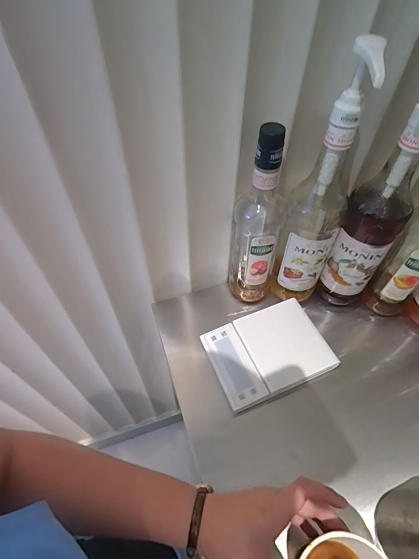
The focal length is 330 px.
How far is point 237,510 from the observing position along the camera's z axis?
314 millimetres

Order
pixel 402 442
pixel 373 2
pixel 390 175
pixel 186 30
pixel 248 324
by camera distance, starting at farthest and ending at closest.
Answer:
pixel 402 442 > pixel 248 324 > pixel 390 175 > pixel 373 2 > pixel 186 30

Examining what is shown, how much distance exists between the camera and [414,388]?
702 millimetres

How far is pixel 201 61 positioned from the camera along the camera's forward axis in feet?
1.128

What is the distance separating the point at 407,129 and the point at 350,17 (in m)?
0.134

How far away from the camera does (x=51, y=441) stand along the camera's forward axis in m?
0.330

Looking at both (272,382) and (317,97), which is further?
(272,382)

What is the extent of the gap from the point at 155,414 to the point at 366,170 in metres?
0.988

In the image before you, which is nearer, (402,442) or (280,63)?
(280,63)

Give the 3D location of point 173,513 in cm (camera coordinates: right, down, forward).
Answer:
(-3.3, 21.6, 30.5)

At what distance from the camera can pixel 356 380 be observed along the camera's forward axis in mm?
823

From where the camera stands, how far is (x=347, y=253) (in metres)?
0.508

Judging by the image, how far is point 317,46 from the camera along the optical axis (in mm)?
358

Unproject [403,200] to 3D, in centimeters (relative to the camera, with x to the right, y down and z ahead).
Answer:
(25.8, -10.5, 43.9)

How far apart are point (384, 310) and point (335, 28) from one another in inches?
17.39

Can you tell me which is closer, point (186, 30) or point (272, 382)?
point (186, 30)

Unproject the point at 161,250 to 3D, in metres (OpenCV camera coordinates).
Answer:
(-0.081, -0.049, 0.555)

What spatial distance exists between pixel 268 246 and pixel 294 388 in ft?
0.746

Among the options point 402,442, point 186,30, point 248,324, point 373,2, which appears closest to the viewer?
point 186,30

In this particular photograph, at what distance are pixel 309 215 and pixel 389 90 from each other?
0.188 m

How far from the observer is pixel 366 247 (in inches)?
19.11

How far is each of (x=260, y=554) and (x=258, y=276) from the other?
1.183 feet

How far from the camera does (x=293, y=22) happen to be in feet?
1.083
